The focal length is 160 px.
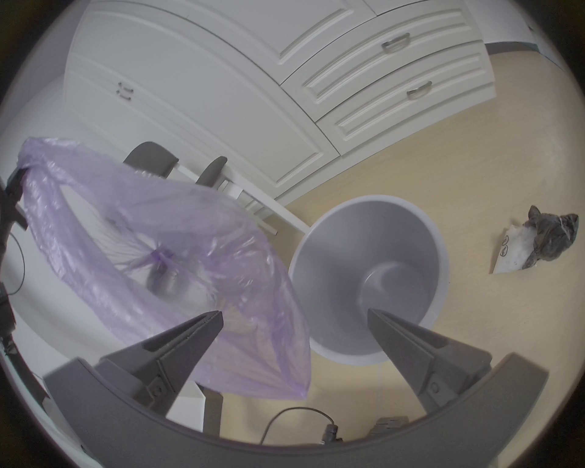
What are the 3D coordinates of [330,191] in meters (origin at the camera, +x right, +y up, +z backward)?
(0.173, 0.198, -0.695)

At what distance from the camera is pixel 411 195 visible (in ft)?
1.312

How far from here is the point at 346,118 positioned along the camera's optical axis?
0.479 meters

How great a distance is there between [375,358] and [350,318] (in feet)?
0.661

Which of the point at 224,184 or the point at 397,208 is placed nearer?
the point at 397,208

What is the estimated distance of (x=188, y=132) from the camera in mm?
549

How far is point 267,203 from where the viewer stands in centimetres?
40.2

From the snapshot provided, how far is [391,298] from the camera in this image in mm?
325

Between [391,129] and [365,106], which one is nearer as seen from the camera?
[365,106]

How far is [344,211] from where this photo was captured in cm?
25.7

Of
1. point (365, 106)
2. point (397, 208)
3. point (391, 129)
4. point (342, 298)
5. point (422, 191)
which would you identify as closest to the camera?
point (397, 208)

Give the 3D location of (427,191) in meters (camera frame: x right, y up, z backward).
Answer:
(0.393, 0.126, -0.363)

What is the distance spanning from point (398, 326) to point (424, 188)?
0.496 m

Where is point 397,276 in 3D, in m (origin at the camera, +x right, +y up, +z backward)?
(0.253, -0.100, -0.333)

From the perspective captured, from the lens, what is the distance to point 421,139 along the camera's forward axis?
0.437 meters

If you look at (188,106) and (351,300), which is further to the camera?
(188,106)

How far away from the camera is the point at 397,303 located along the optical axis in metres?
0.312

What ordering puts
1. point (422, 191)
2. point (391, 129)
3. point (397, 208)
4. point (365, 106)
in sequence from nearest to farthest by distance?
point (397, 208) < point (422, 191) < point (365, 106) < point (391, 129)

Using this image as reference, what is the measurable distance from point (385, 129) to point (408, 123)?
4.01 inches

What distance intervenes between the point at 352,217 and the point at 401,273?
0.685 feet

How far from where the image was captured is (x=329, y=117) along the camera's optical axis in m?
0.485

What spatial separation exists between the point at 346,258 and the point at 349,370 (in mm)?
286

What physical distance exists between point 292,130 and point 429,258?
1.981ft
